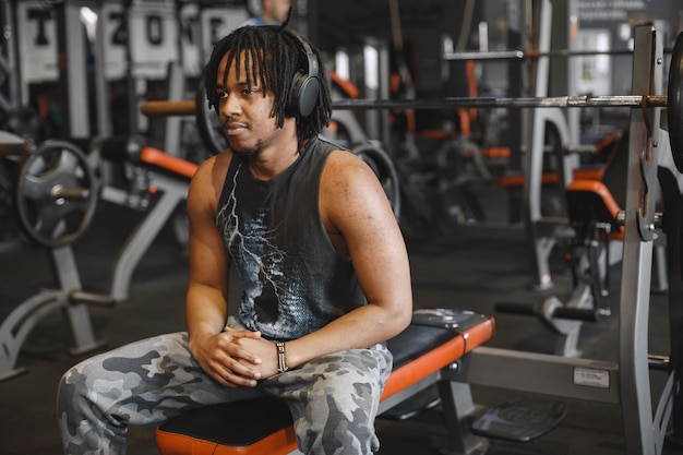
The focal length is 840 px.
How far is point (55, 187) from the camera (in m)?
2.963
